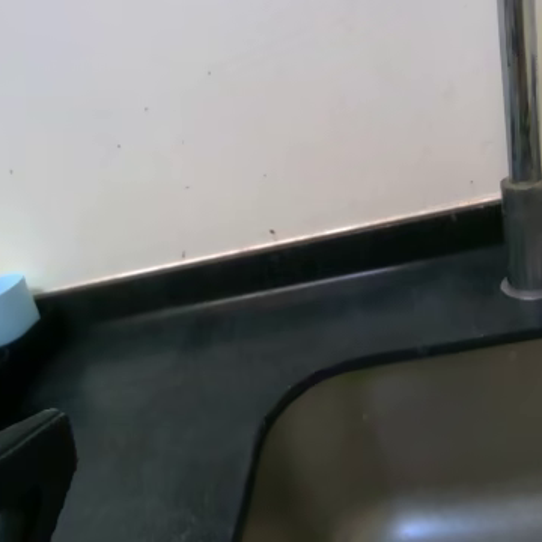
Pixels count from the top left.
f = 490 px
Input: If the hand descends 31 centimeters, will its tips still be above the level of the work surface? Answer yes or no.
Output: No.
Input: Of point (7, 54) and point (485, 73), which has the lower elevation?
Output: Point (485, 73).
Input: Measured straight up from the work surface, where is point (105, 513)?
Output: 0.0 centimeters.
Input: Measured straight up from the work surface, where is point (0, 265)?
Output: 8.0 centimeters.
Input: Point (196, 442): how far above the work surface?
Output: 0.0 centimeters.
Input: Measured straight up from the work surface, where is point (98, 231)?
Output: 9.3 centimeters.
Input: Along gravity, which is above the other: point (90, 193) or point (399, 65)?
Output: Point (399, 65).
